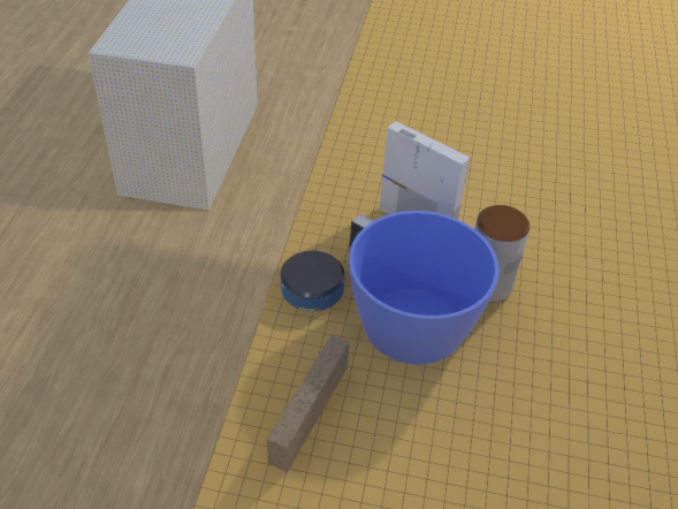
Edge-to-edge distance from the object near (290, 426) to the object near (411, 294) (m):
0.03m
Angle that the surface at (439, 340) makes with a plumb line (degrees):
12 deg
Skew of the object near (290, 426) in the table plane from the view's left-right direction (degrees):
65 deg
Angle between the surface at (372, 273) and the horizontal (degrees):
76 deg
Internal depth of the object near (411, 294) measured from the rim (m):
0.12m
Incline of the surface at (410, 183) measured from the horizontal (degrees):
90 deg
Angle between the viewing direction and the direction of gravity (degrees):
44 deg
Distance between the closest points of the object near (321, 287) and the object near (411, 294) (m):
0.03m
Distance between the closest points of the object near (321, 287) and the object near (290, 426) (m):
0.08m
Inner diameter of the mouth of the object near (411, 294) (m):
0.17m
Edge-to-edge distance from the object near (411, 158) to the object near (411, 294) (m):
0.06m
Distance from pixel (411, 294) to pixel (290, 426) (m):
0.29m
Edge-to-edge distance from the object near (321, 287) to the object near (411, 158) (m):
0.14m
